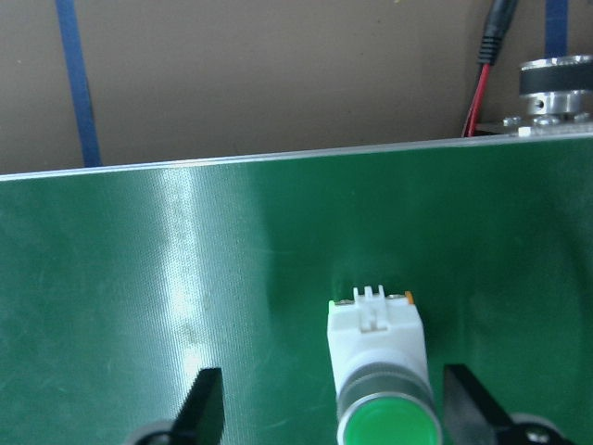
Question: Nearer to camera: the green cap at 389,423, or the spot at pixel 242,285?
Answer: The green cap at 389,423.

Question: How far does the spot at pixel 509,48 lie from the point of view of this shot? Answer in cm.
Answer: 20.5 centimetres.

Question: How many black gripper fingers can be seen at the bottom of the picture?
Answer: There are two black gripper fingers.

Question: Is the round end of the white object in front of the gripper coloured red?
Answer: No, it's green.

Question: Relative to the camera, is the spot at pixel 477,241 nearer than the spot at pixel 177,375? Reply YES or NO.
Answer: YES.

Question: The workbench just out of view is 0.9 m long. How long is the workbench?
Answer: 0.9 m

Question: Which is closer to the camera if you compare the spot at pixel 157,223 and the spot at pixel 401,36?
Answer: The spot at pixel 157,223.

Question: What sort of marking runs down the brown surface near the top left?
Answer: A straight blue stripe

